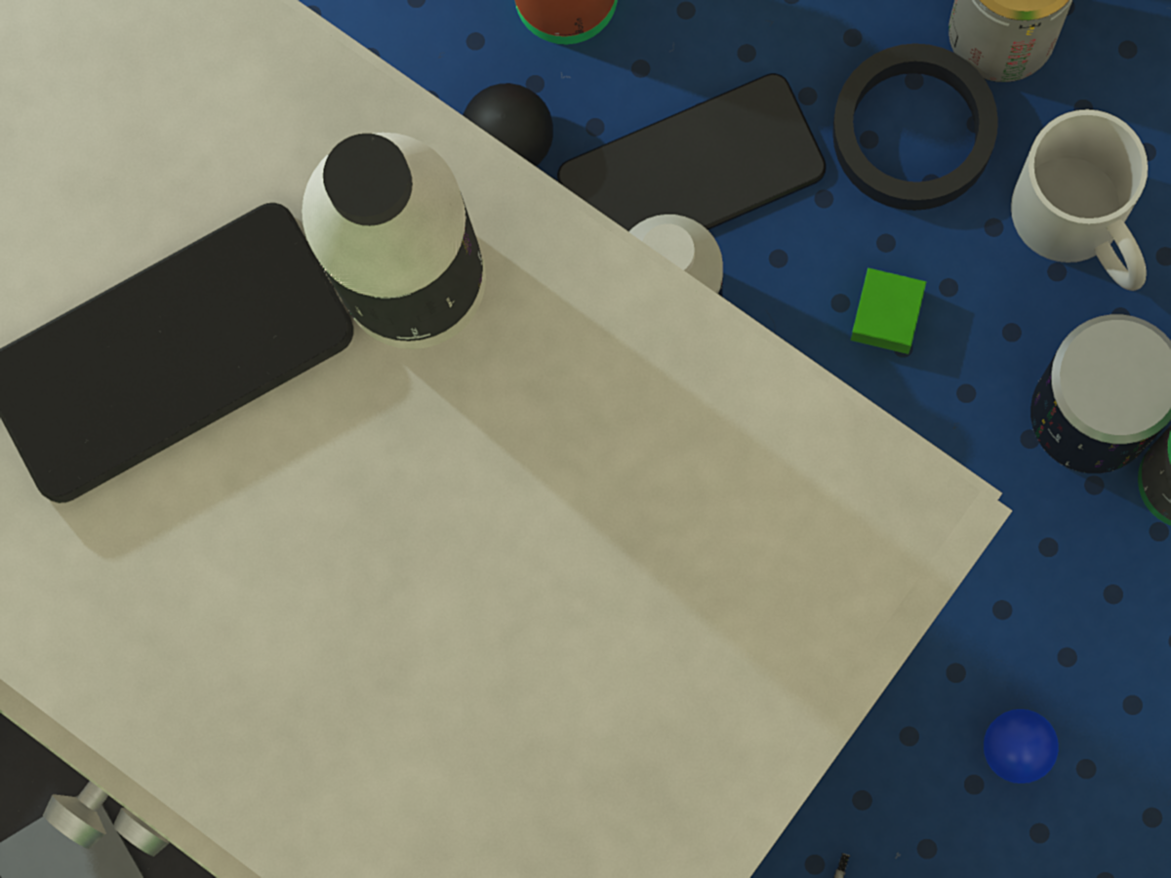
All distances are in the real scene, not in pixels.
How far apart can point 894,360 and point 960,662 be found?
18.7 centimetres

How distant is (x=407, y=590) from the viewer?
104.8 centimetres

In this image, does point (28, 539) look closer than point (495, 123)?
Yes

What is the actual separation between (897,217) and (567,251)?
1.930 feet

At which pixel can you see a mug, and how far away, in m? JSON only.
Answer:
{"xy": [1083, 184], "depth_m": 1.614}

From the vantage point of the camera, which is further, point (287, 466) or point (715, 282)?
point (715, 282)

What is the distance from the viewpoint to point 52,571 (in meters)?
1.056

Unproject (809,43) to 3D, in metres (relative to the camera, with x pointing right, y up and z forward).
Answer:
(0.139, 0.245, 1.642)

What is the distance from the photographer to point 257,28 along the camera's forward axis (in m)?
1.092

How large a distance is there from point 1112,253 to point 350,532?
0.686 meters

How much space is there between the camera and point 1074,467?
5.166ft

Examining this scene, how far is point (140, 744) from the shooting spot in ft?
3.417

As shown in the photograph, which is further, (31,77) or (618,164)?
(618,164)

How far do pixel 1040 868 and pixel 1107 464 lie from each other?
0.783ft

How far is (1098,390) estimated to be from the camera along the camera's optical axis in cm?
148.4

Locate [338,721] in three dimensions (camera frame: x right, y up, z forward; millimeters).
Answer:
(-97, -111, 1040)

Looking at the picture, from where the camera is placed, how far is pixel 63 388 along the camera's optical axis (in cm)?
106.0

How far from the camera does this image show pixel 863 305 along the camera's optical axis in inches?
62.44
